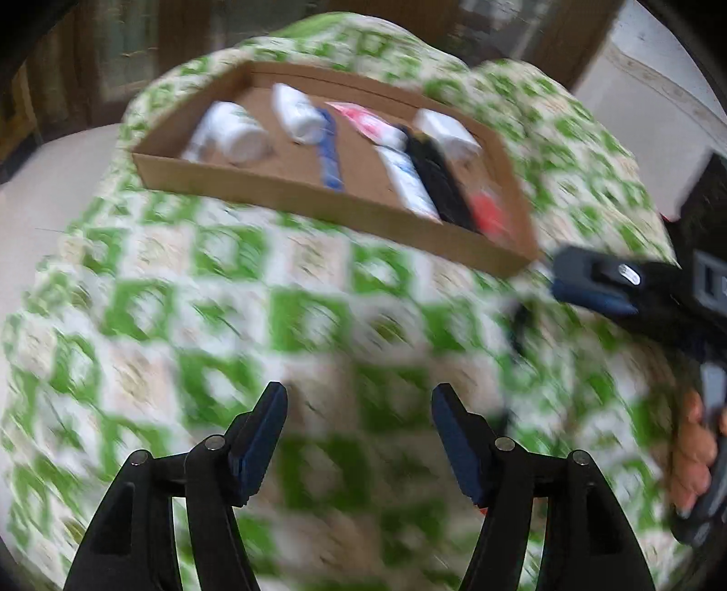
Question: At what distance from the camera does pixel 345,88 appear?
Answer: 10.3 in

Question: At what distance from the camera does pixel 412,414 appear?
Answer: 5.7 in

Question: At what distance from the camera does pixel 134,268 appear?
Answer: 5.1 in

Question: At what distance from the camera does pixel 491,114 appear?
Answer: 10.5 in

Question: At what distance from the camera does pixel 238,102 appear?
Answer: 9.1 in

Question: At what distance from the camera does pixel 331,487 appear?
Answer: 4.5 in

